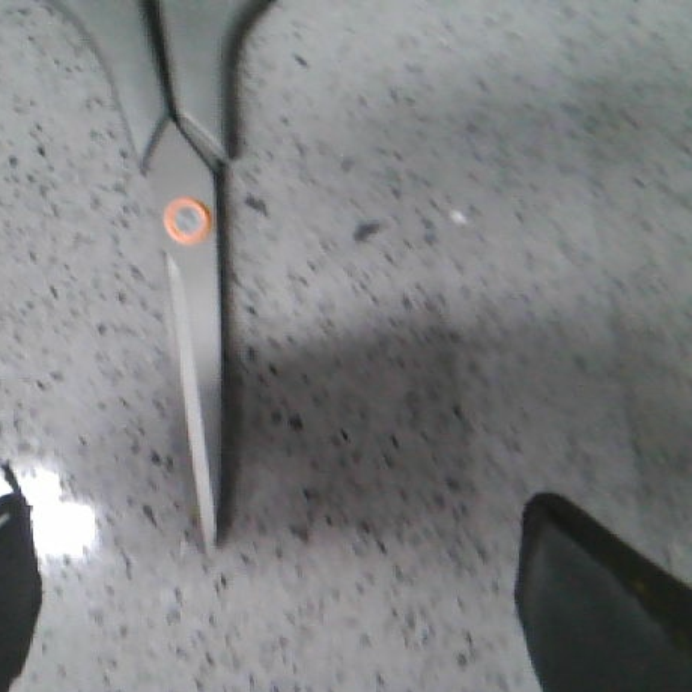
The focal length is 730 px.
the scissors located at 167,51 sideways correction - left: 29 mm
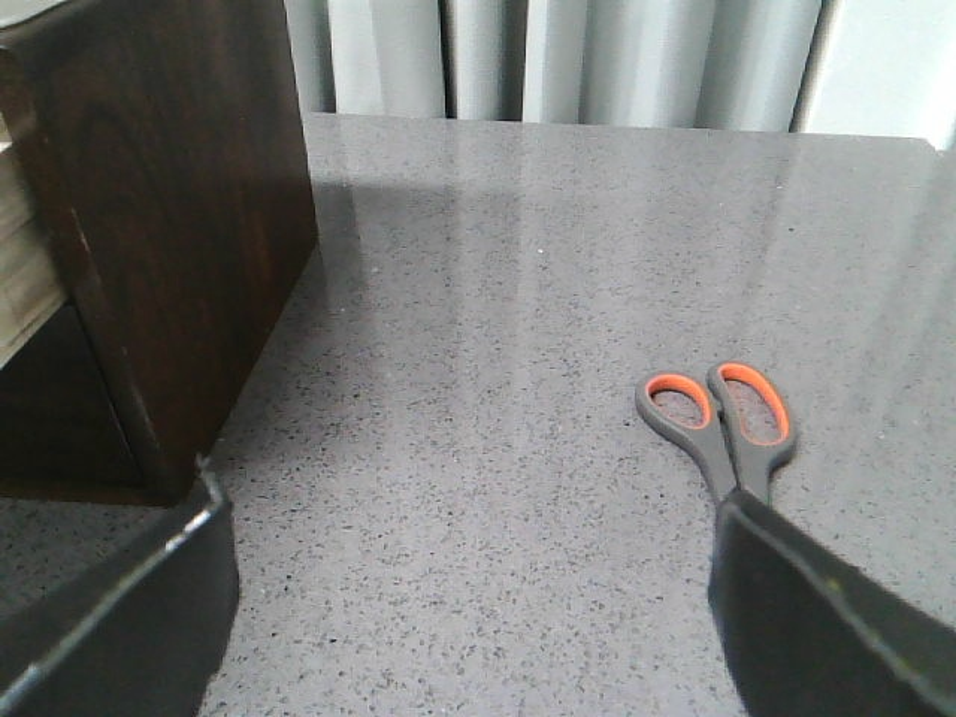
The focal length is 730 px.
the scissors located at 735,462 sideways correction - right: 124 mm
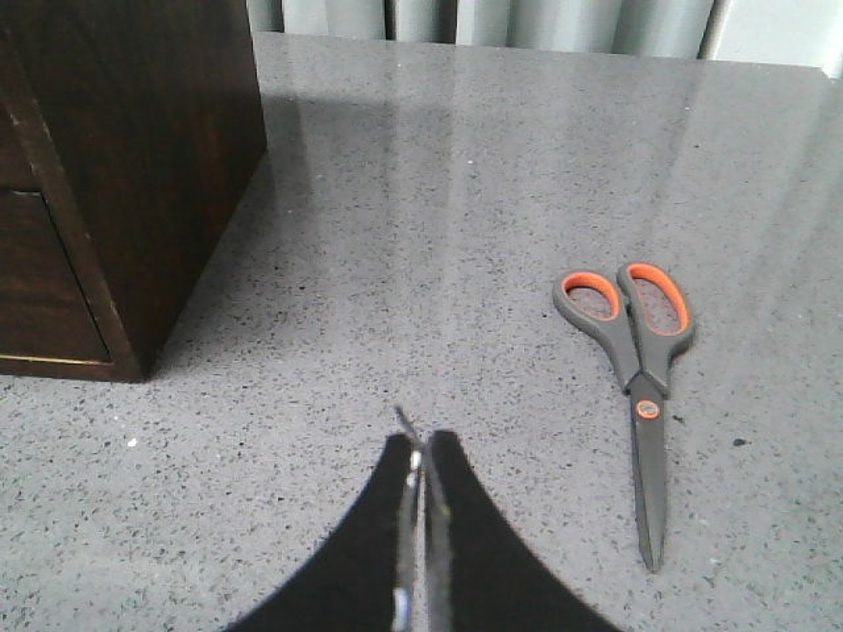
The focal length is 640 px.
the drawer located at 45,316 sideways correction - left: 176 mm
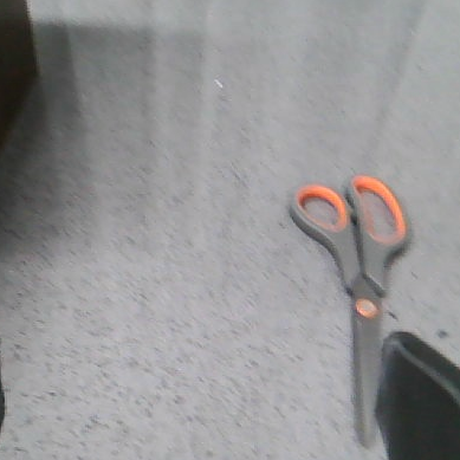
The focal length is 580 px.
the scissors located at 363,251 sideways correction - right: 108 mm
